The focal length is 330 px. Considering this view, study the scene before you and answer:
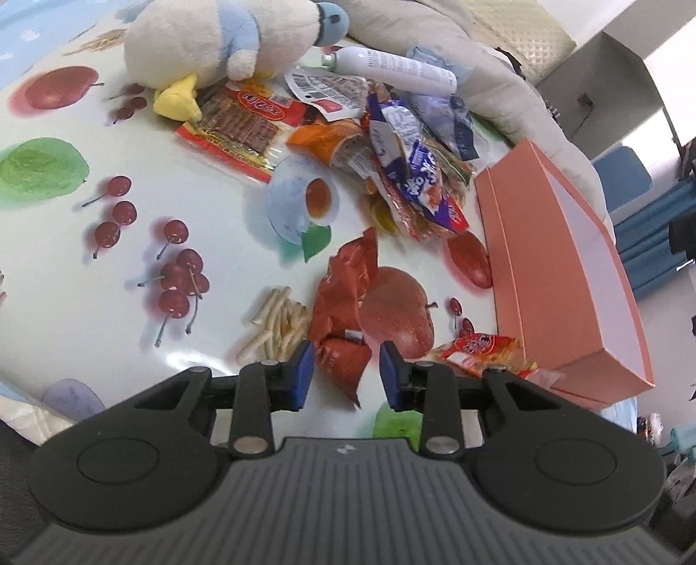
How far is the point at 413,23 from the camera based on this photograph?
50.4cm

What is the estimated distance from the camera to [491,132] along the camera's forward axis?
669 mm

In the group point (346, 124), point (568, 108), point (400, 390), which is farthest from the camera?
point (568, 108)

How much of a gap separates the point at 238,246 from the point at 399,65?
0.369 meters

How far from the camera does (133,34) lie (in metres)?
0.163

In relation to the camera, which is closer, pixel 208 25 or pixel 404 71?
pixel 208 25

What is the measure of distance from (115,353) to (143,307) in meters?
0.032

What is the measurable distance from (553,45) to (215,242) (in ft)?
6.990

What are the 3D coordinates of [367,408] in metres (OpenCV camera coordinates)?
(0.013, 0.090, 0.203)

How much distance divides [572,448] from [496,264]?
354mm

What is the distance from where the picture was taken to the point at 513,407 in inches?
2.79

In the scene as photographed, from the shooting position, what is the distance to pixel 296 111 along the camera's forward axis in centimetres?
32.1

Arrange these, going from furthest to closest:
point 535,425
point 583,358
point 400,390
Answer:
point 583,358
point 400,390
point 535,425

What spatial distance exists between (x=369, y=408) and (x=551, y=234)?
26.8 centimetres

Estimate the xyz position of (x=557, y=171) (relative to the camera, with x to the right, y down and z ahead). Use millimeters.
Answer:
(335, -162, 426)

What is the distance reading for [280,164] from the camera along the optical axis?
27.6 cm

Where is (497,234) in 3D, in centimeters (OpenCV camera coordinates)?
(19.2, -4.9, 38.8)

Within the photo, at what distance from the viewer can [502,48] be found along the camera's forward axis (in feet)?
4.481

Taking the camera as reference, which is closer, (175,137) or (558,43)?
(175,137)

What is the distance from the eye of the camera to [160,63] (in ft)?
0.611

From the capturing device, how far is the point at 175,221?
0.641ft

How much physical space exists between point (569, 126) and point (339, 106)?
2.095 metres

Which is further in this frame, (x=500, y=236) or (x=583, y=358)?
(x=500, y=236)
